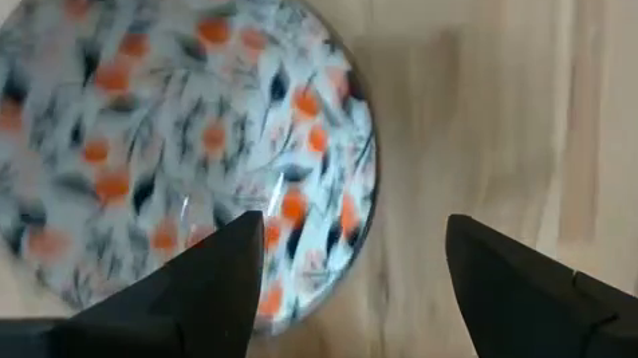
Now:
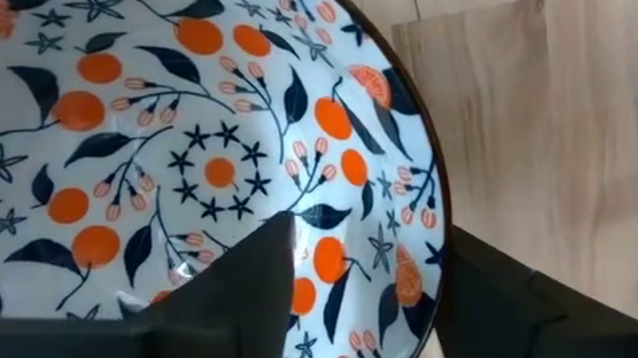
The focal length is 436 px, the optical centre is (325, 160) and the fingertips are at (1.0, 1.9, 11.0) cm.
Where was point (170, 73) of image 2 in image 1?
[187, 54]
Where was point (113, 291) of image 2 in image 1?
[123, 218]
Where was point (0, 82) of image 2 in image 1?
[66, 48]
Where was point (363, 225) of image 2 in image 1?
[321, 179]
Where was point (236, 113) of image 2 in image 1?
[232, 89]
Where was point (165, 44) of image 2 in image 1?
[187, 32]
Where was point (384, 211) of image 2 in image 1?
[337, 168]
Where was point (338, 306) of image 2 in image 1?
[299, 235]
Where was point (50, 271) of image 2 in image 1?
[79, 198]
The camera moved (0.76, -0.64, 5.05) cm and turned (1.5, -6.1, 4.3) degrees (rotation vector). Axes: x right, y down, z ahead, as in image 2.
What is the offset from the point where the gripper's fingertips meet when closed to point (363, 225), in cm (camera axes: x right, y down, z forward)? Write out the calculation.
Match in image 1: (321, 179)
Lens distortion: small
Corrected for the turn = (321, 179) rotated by (-1.5, 6.1, -4.3) degrees = (369, 189)
Parallax in y = 189 - 225 = -36 px
Pixels from centre = 189 - 160 = 29 px
Depth = (focal length × move down - pixels from centre × move ahead) / parallax = (436 × (-0.64) - 29 × 5.05) / (-36) = (-279.04 - 146.45) / (-36) = -425.49 / (-36) = 11.8 cm
Right of the camera = (x - centre x) × depth / focal length = (363 - 325) × 11.8 / 436 = 1.0 cm
Down from the camera = (y - centre y) × depth / focal length = (225 - 160) × 11.8 / 436 = 1.8 cm
Offset = (right, down, depth) - fingertips = (1.0, 1.8, 11.8) - (1.0, 1.9, 11.0) = (0.0, -0.1, 0.8) cm
If I closed now, would that point be between the fingertips? maybe
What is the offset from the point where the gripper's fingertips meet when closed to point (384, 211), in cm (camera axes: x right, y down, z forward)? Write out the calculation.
Match in image 1: (337, 168)
Lens distortion: small
Corrected for the turn = (337, 168) rotated by (-1.5, 6.1, -4.3) degrees = (385, 177)
Parallax in y = 177 - 211 = -34 px
Pixels from centre = 177 - 160 = 17 px
Depth = (focal length × move down - pixels from centre × move ahead) / parallax = (436 × (-0.64) - 17 × 5.05) / (-34) = (-279.04 - 85.85) / (-34) = -364.89 / (-34) = 10.7 cm
Right of the camera = (x - centre x) × depth / focal length = (384 - 325) × 10.7 / 436 = 1.4 cm
Down from the camera = (y - centre y) × depth / focal length = (211 - 160) × 10.7 / 436 = 1.3 cm
Offset = (right, down, depth) - fingertips = (1.4, 1.3, 10.7) - (1.0, 1.9, 11.0) = (0.4, -0.6, -0.3) cm
If I closed now, would that point be between the fingertips? yes
